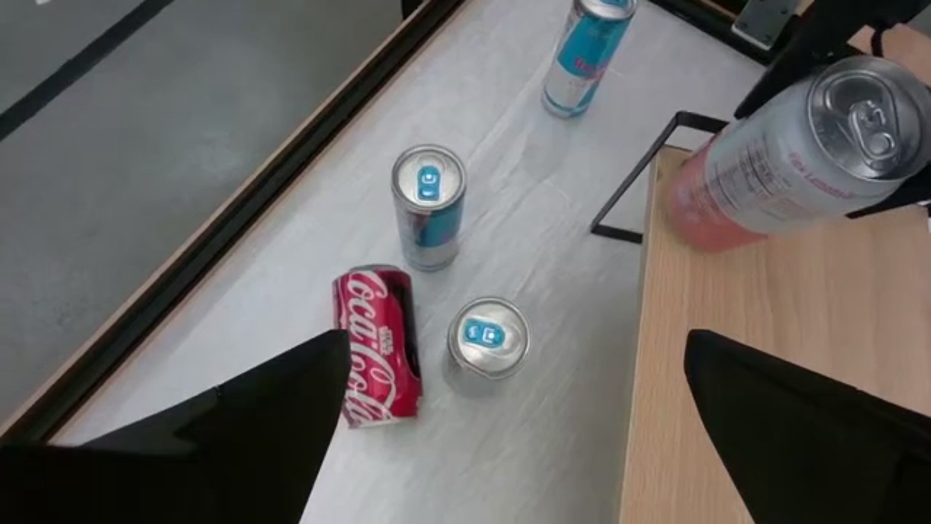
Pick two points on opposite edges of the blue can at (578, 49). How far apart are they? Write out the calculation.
Real span ≈ 5.0 cm
Edge pixels: (560, 41), (609, 63)
Apparent span = √((609 − 560)² + (63 − 41)²) = 54 px
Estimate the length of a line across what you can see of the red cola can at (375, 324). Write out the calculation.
Real span ≈ 11.9 cm
Edge pixels: (370, 265), (384, 423)
Apparent span = √((384 − 370)² + (423 − 265)²) = 159 px
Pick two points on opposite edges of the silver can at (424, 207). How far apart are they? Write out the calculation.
Real span ≈ 4.7 cm
Edge pixels: (396, 207), (463, 207)
Apparent span = 463 − 396 = 67 px
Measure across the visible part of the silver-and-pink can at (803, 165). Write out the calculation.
Real span ≈ 5.8 cm
Edge pixels: (771, 100), (829, 216)
Apparent span = √((829 − 771)² + (216 − 100)²) = 130 px
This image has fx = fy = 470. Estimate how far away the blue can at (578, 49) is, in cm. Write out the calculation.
Depth = focal length × real span ÷ apparent span = 470 × 5.0 ÷ 54 = 43.5 cm
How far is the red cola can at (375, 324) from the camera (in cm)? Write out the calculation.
Depth = focal length × real span ÷ apparent span = 470 × 11.9 ÷ 159 = 35.2 cm
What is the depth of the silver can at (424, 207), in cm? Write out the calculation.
Depth = focal length × real span ÷ apparent span = 470 × 4.7 ÷ 67 = 33.0 cm
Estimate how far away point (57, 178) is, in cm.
133.9
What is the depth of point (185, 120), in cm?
142.2
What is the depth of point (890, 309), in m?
0.303
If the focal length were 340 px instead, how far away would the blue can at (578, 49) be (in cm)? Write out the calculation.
Depth = focal length × real span ÷ apparent span = 340 × 5.0 ÷ 54 = 31.5 cm
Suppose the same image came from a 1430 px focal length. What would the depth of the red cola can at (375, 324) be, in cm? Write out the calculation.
Depth = focal length × real span ÷ apparent span = 1430 × 11.9 ÷ 159 = 107.0 cm
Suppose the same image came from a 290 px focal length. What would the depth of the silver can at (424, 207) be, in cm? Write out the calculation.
Depth = focal length × real span ÷ apparent span = 290 × 4.7 ÷ 67 = 20.3 cm
